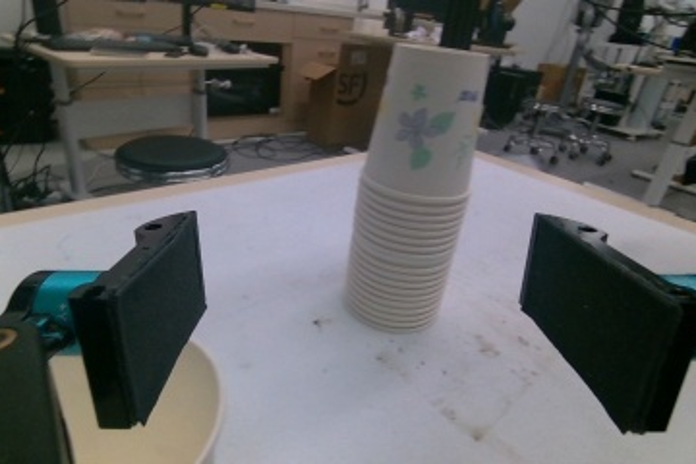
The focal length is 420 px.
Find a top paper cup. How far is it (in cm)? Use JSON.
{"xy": [426, 128], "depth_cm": 23.1}
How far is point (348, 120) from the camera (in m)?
2.742
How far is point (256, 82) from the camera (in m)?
2.787
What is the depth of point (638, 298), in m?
0.067
